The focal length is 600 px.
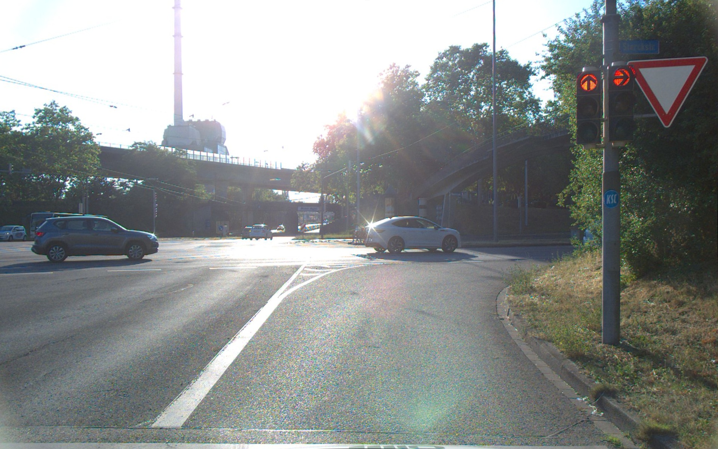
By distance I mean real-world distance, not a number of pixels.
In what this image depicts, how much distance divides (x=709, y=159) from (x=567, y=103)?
359 centimetres

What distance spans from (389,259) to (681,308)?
1530 centimetres

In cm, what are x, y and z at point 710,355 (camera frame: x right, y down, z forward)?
(357, 132, 623)

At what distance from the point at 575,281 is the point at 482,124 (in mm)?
60809

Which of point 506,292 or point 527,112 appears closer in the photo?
point 506,292

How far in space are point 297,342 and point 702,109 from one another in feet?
21.2

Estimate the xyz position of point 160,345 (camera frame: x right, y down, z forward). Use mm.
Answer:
(-2507, 1455, 7408)

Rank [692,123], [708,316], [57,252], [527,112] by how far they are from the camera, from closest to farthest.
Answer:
[708,316] < [692,123] < [57,252] < [527,112]

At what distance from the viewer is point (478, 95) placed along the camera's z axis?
74195 mm

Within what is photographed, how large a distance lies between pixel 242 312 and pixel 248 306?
0.81 meters

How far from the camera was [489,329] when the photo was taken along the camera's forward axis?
8716 millimetres

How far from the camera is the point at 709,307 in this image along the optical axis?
777 centimetres

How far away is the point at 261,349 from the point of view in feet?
23.7

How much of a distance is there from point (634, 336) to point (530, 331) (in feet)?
4.48

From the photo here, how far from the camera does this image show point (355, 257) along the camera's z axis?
24264mm

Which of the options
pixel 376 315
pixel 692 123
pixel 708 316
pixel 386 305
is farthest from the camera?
pixel 386 305

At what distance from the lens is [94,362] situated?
6581 millimetres

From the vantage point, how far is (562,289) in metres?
11.2

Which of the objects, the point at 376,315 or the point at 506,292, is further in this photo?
the point at 506,292

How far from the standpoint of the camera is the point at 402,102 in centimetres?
7612

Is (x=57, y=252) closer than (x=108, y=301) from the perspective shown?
No

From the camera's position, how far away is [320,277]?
16.1m

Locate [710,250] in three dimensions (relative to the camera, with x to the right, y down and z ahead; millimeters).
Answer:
(5782, 480, 10110)
